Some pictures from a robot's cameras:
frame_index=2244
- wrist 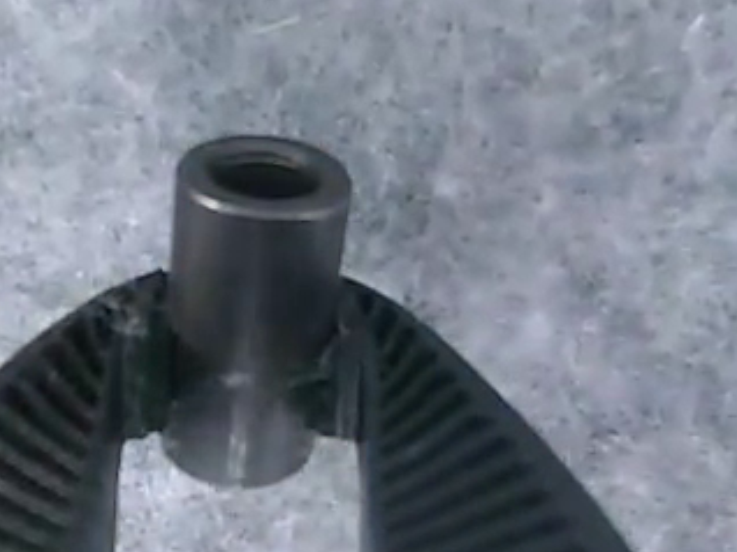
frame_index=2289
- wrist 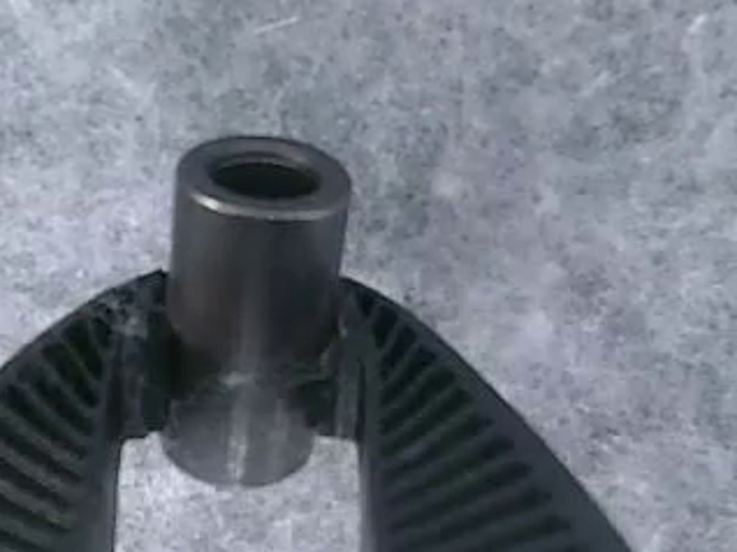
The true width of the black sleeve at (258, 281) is 1.9 centimeters.
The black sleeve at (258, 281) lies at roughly 10.6 centimeters from the camera.
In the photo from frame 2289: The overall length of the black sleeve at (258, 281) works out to 3.9 centimeters.
